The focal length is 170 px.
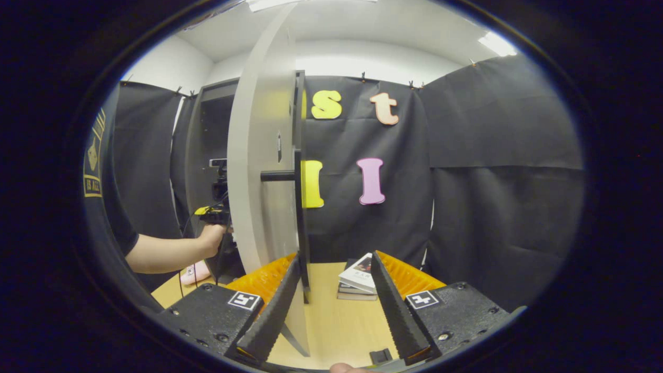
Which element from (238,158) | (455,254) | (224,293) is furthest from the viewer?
(455,254)

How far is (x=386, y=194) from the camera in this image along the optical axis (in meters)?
1.007

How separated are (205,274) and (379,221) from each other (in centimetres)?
104.8

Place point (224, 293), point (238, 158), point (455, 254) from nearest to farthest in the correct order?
point (224, 293) → point (238, 158) → point (455, 254)

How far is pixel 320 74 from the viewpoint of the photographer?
1.002m

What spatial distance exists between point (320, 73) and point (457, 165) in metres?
1.170

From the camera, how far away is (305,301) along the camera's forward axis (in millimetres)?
532

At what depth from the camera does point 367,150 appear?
3.321 feet

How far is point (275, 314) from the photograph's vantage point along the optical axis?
63 millimetres

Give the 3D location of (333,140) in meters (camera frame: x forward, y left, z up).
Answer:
(1.009, -0.011, 0.324)

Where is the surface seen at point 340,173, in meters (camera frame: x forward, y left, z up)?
(1.000, -0.051, 0.085)

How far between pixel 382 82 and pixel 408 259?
1.491m

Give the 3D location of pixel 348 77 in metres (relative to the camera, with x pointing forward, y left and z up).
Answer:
(1.001, -0.122, 0.908)

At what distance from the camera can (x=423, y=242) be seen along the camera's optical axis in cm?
102.5

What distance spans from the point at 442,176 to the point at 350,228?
69.4cm

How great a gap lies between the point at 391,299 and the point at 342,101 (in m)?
1.181

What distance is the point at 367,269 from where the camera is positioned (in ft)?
2.033

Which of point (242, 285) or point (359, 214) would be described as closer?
point (242, 285)

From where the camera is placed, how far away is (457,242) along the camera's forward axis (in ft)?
2.464

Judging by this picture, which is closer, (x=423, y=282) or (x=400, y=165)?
(x=423, y=282)

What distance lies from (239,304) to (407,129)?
1221 mm

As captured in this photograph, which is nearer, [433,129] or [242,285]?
[242,285]

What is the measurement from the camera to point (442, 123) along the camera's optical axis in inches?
33.53
